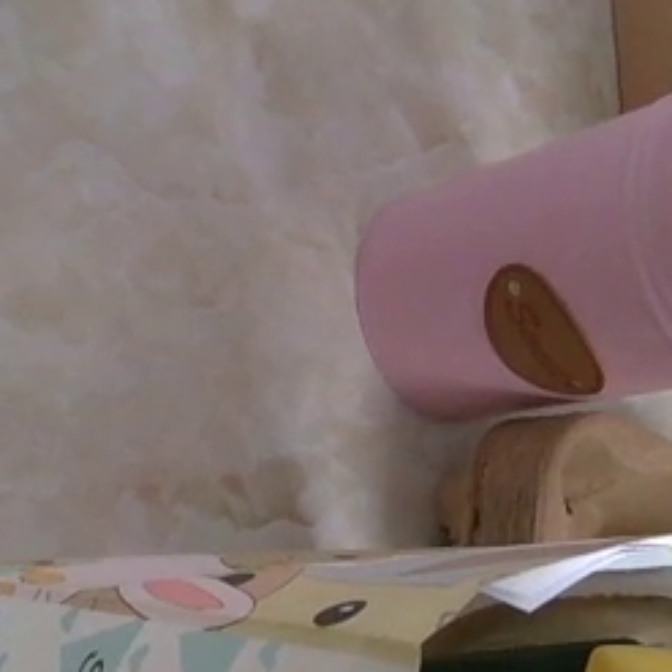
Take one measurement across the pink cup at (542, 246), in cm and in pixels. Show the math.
Physical size ~ 9.3 cm
Endpoints: (519, 158), (583, 400)
Apparent size = sqrt((583 - 519)**2 + (400 - 158)**2) = 250 px
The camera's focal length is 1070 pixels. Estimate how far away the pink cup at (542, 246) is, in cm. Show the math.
Distance from the camera = focal length * physical size / apparent size = 1070 * 9.3 / 250 = 39.8 cm
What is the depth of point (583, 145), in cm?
38.1
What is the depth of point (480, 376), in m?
0.417
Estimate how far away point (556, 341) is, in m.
0.381
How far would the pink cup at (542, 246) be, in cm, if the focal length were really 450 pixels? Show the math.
Distance from the camera = focal length * physical size / apparent size = 450 * 9.3 / 250 = 16.7 cm
